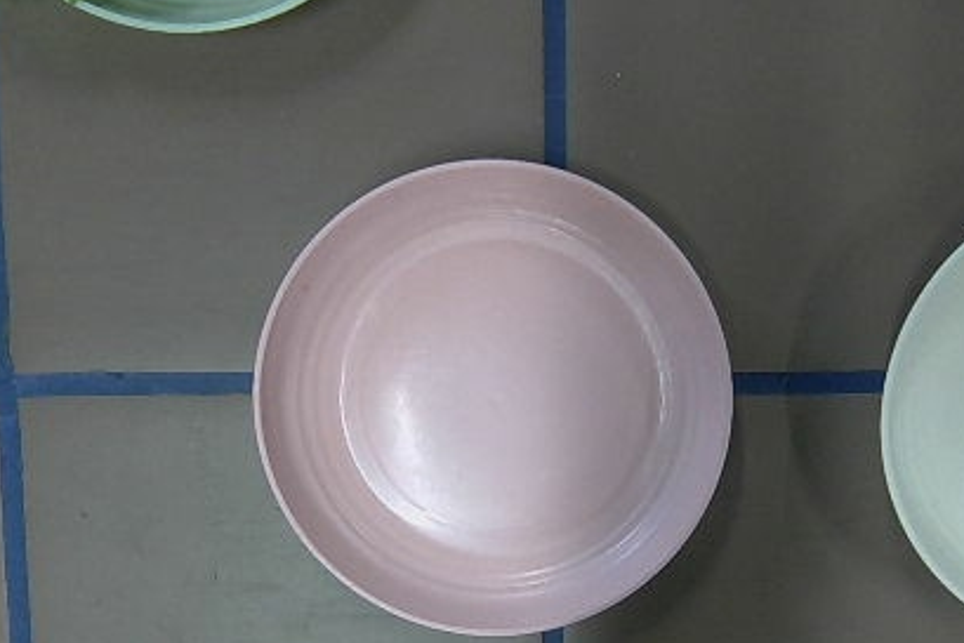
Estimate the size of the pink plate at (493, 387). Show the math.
Physical size: about 20.2 cm
Edge pixels: (324, 229), (661, 565)
Size in the image = sqrt((661 - 324)^2 + (565 - 229)^2) = 476 px
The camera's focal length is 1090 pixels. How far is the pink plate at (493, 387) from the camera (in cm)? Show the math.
Distance = focal length * physical size / size in the image = 1090 * 20.2 / 476 = 46.3 cm
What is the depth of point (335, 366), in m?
0.474
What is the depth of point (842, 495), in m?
0.491
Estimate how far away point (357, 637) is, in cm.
50.1
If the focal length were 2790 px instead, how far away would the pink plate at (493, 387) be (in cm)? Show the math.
Distance = focal length * physical size / size in the image = 2790 * 20.2 / 476 = 118.4 cm
